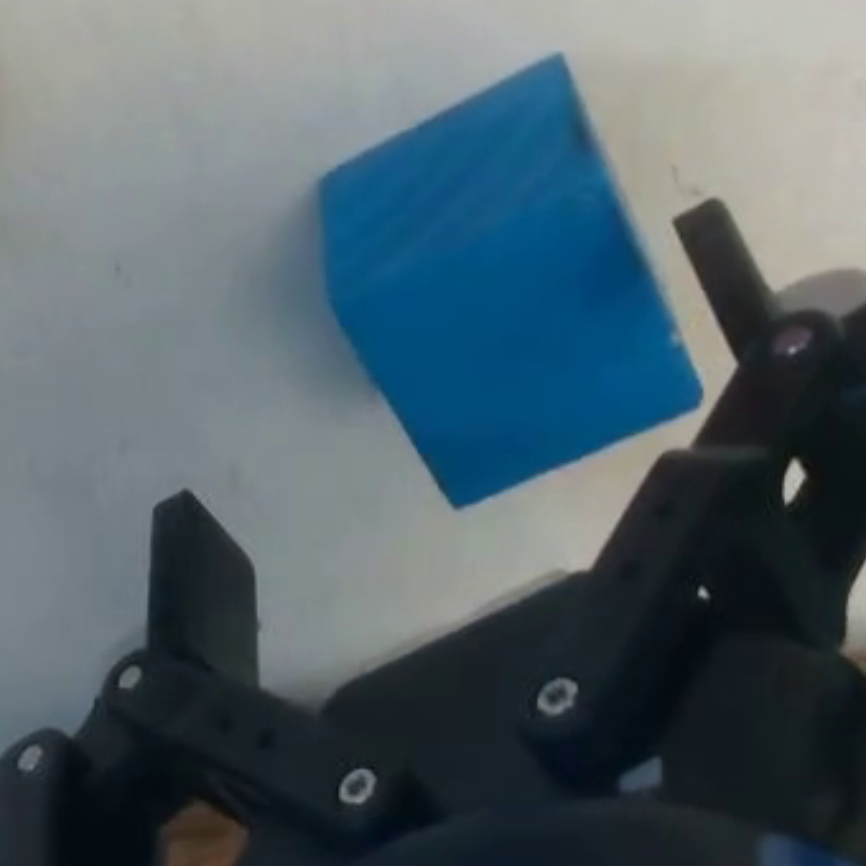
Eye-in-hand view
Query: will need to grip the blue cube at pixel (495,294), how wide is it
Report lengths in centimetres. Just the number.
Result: 5
